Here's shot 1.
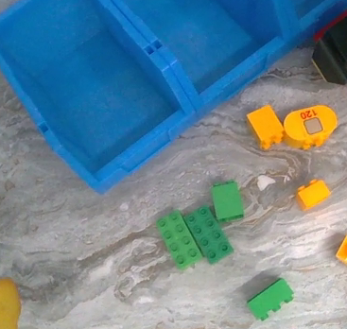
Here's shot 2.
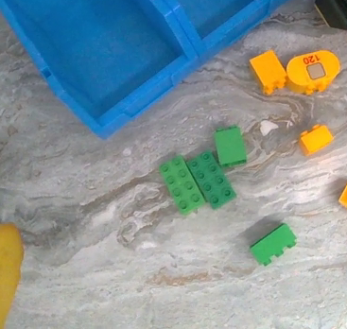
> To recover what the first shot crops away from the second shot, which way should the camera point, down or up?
down
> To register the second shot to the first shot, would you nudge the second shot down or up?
down
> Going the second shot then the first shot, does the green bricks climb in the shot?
no
